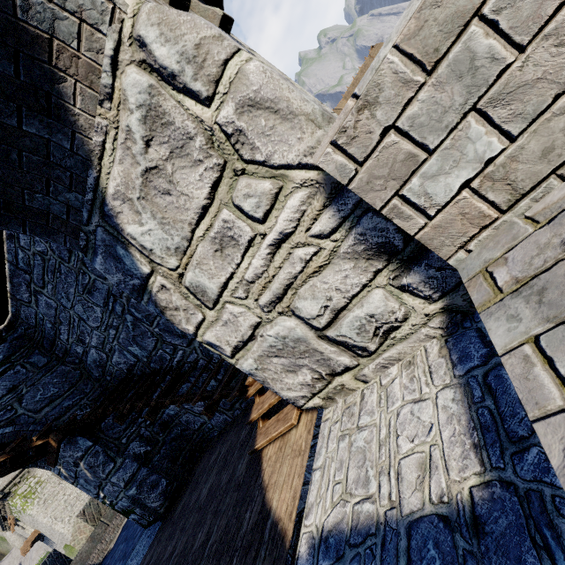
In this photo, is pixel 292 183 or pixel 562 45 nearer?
pixel 562 45

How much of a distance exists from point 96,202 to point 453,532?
10.3 ft

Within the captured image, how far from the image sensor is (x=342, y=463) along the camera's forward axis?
2.21 m

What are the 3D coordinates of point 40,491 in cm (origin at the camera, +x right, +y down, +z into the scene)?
(-2527, 2177, 2945)

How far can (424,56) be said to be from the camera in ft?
4.04

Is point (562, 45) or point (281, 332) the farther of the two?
point (281, 332)

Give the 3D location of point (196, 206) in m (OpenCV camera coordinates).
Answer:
(-0.65, -0.58, 2.14)

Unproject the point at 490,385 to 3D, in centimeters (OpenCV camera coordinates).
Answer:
(111, 55, 151)

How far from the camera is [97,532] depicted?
13078mm

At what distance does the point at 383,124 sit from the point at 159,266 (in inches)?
82.3

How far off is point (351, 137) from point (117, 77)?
62.3 inches

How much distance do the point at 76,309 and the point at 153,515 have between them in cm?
489

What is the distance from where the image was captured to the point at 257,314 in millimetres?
2520

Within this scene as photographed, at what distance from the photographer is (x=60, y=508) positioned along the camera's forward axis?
2936cm

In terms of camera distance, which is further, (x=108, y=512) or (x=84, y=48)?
(x=108, y=512)

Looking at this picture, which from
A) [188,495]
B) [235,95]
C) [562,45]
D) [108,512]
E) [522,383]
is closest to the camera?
[522,383]

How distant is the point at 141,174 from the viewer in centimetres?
214

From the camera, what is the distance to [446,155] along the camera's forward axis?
4.55 ft

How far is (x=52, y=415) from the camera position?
652 cm

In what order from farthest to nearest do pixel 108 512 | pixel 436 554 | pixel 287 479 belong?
pixel 108 512, pixel 287 479, pixel 436 554

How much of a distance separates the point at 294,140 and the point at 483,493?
2.02 meters

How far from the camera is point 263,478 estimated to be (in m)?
3.21

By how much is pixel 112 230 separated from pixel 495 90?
109 inches
